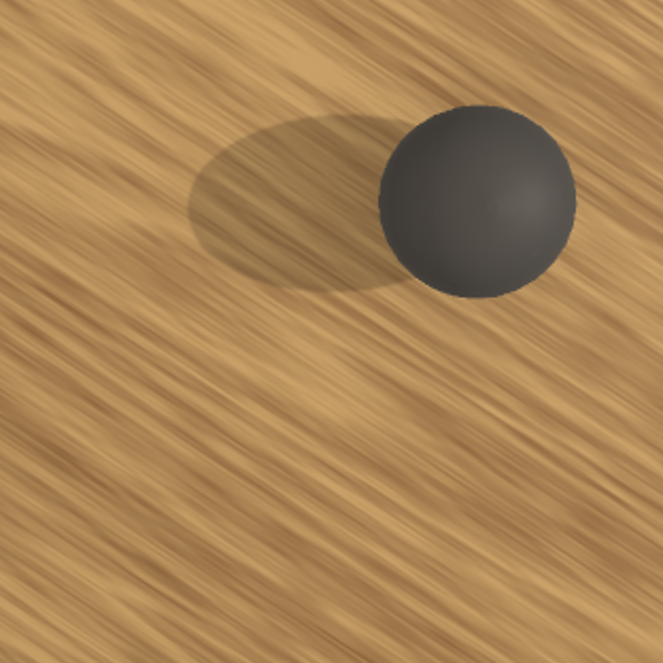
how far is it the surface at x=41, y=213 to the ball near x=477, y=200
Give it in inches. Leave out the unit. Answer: 4.0
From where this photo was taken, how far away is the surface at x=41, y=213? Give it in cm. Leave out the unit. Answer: 22.8
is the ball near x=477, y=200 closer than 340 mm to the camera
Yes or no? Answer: Yes
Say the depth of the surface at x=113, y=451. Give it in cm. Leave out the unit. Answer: 23.8
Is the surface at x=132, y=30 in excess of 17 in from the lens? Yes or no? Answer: No
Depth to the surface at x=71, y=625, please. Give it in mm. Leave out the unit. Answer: 245
